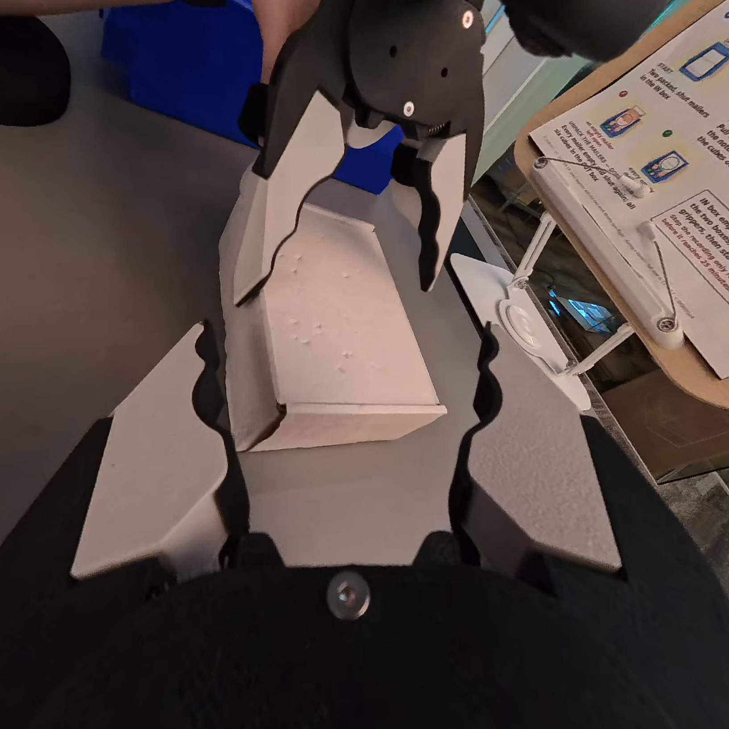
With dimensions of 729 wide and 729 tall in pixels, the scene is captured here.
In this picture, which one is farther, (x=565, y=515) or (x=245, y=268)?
(x=245, y=268)

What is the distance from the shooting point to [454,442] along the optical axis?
289 mm

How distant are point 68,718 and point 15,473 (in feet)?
0.45

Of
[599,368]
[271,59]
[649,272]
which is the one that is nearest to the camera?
[271,59]

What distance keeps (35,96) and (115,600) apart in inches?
11.77

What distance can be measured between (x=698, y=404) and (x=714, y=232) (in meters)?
2.44

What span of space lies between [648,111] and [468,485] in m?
0.42

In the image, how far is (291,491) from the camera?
0.20m

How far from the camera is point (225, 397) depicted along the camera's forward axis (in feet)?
0.66

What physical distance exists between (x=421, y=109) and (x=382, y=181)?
0.27m

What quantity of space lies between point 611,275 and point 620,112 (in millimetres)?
167

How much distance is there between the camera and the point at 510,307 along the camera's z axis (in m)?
0.46

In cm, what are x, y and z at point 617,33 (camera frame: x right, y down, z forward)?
(6.7, -8.8, 9.3)

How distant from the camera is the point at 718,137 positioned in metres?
0.29

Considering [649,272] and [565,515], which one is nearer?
[565,515]

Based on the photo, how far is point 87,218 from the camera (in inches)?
7.95

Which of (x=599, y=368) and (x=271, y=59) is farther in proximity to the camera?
(x=599, y=368)

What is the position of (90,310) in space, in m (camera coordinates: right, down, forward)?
(-0.141, -0.028, 0.179)

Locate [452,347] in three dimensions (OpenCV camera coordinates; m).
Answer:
(0.086, -0.018, 0.357)

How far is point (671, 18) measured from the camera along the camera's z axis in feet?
1.07

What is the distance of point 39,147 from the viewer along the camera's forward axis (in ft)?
0.68

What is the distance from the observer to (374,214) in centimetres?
40.5

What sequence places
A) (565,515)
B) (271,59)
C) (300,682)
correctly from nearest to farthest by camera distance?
(300,682) → (565,515) → (271,59)
